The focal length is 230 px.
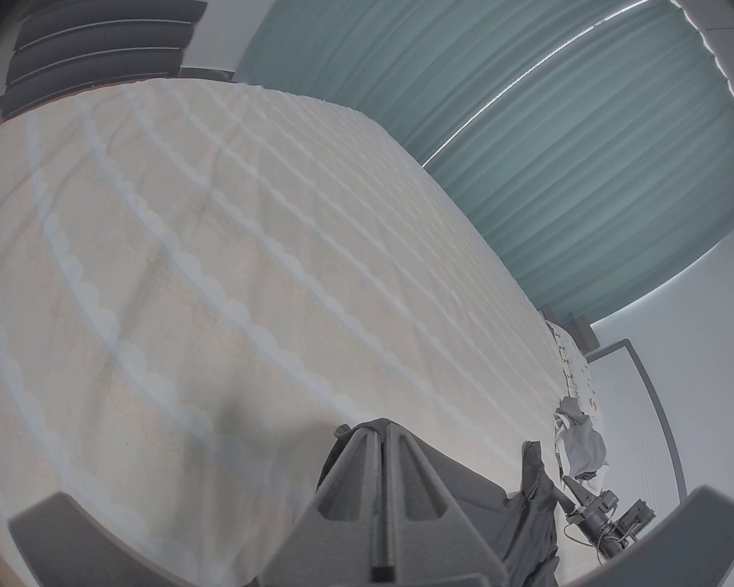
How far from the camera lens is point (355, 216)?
364 mm

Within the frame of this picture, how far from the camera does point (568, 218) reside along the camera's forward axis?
3.546 ft

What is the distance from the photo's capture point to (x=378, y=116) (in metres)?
1.211

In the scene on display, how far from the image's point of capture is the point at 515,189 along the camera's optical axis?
1.139m

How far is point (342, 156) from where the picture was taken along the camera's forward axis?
478mm

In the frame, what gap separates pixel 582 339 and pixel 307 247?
6.421 feet

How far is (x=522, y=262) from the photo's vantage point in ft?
4.410

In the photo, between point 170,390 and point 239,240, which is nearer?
point 170,390

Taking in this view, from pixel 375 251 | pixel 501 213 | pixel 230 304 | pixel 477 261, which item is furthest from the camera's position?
pixel 501 213

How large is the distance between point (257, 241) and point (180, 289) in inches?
3.54

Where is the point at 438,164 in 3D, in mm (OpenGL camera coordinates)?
(409, 762, -1240)

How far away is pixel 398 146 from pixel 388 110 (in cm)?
42.3

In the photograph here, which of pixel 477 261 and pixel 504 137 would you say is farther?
pixel 504 137

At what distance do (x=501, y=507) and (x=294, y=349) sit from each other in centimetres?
32.1

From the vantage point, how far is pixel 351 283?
0.272 metres

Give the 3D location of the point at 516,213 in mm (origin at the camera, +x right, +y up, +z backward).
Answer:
(886, 496, -1206)

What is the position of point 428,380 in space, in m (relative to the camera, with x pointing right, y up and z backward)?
(0.074, -0.106, -0.265)

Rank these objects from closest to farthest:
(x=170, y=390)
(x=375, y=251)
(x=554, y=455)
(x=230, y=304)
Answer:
1. (x=170, y=390)
2. (x=230, y=304)
3. (x=375, y=251)
4. (x=554, y=455)

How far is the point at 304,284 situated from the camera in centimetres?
22.8

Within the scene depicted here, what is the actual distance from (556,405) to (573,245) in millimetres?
1115

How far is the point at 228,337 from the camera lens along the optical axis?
0.155 meters

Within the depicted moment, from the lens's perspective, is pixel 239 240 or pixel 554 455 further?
pixel 554 455

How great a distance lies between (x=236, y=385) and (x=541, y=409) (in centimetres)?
70.5
